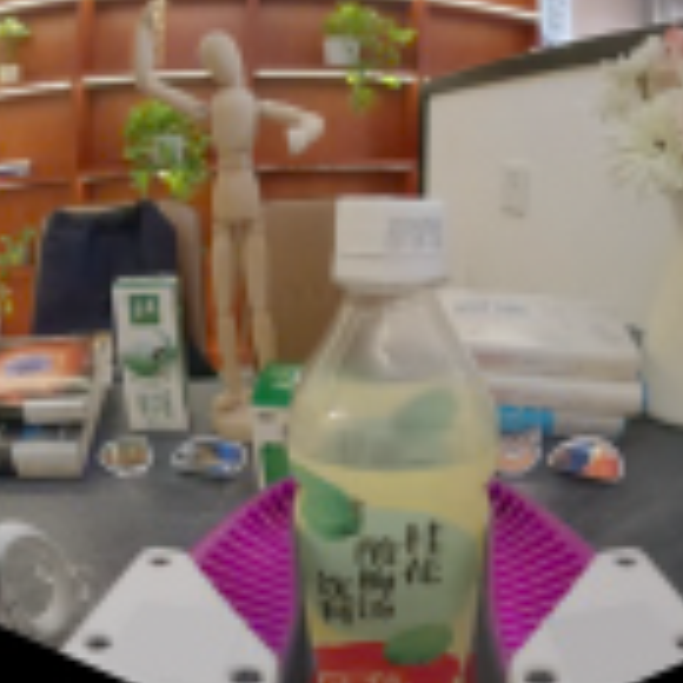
Q: Assess if pixel 556,468 is at a larger distance from the camera than pixel 379,509. Yes or no?
A: yes
Q: How much distance separates the camera from pixel 479,256, in centimeters? A rough figure will do.
A: 110 cm
Q: At what distance from the camera does pixel 521,373 appear, in centimeters? A rough figure will do.
A: 41 cm
Q: What depth does the camera see pixel 67,356 at, in centimeters? A rough figure will do.
A: 46 cm
Q: Can you tell me which is farther away, pixel 621,273 or pixel 120,244?
A: pixel 120,244
Q: How much is the distance from pixel 67,356 to pixel 379,509, in centimeters? A rough figure will do.
A: 45 cm
Q: what is distance between pixel 120,244 and pixel 621,273
Use centimeters. A rough figure will do.
A: 91 cm
